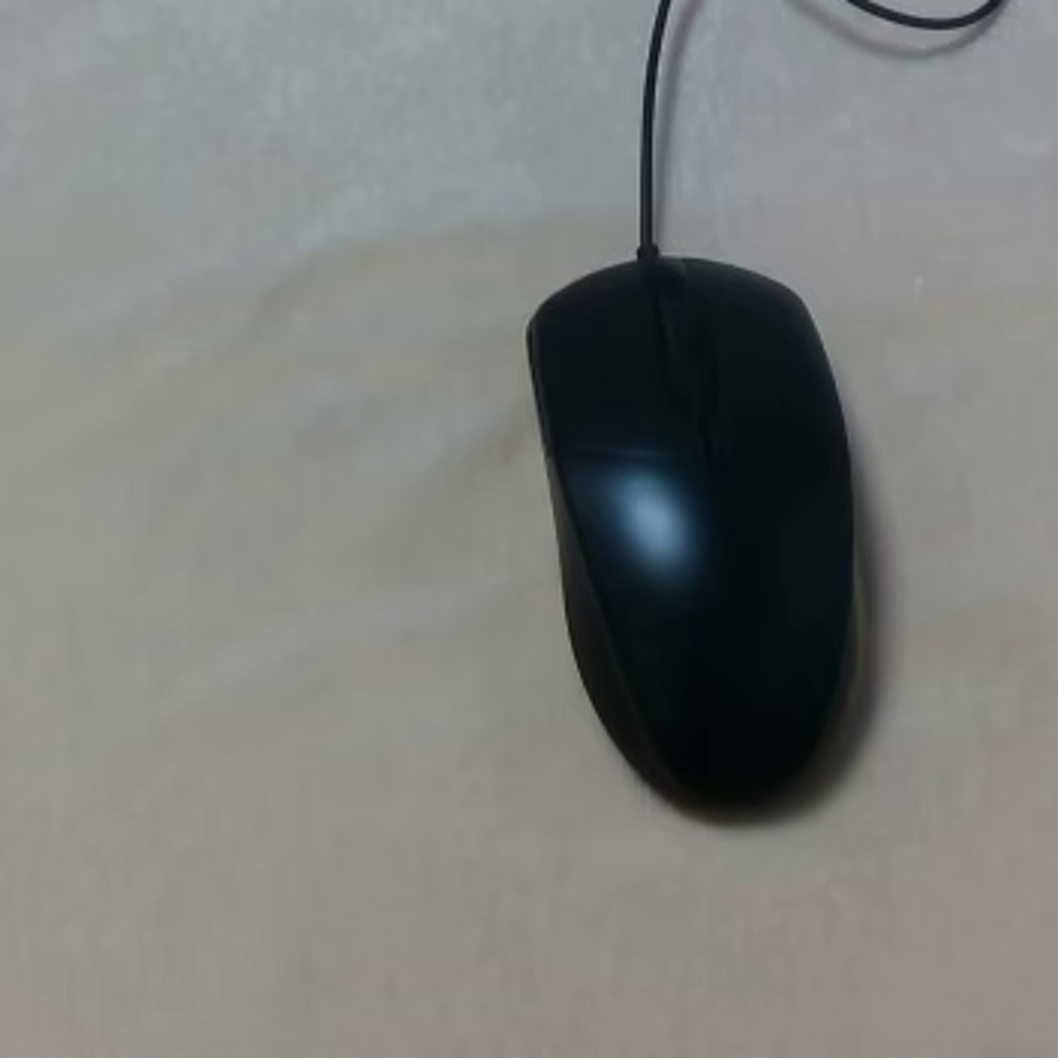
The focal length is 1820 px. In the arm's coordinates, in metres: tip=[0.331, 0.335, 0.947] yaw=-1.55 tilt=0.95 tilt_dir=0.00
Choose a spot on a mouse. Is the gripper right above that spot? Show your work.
Mouse: at (686, 389)
Going straight down, the gripper lands: below the image
Offset right in the image: about 0.065 m
Offset up in the image: about 0.135 m
Image right, in the arm's axes = (cos(yaw), sin(yaw)) = (cos(-1.55), sin(-1.55)) = (0.021, -1.000)
Image up, in the arm's axes = (-sin(yaw), cos(yaw)) = (1.000, 0.021)
Move = offset right * image right + offset up * image up = 0.065 * (0.021, -1.000) + 0.135 * (1.000, 0.021) = (0.136, -0.062) m
New position = tip + move = (0.331, 0.335) + (0.136, -0.062) = (0.467, 0.273) m
Distance to move = sqrt(0.136^2 + (-0.062)^2) = 0.149 m
Lined up (within 0.02 m)? 0.149 >= 0.02, so no
